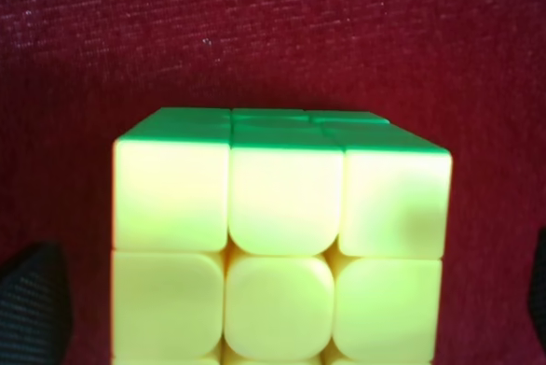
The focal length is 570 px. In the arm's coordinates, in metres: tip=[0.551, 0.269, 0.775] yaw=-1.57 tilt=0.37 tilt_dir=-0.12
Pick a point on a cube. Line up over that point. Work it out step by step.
Cube: at (279, 244)
Where the gripper would land: (299, 274)
Gap right in the image ≈ -0.005 m
Gap up in the image ≈ 0.010 m
Image right, in the arm's axes = (cos(yaw), sin(yaw)) = (cos(-1.57), sin(-1.57)) = (0.001, -1.000)
Image up, in the arm's axes = (-sin(yaw), cos(yaw)) = (1.000, 0.001)
Move = gap right × image right + gap up × image up = -0.005 × (0.001, -1.000) + 0.010 × (1.000, 0.001) = (0.010, 0.005) m
Target = tip + move = (0.551, 0.269) + (0.010, 0.005) = (0.561, 0.274) m
Distance to move = √(0.010² + 0.005²) = 0.011 m
Lined up before the move (within 0.02 m)? 0.011 < 0.02, so yes
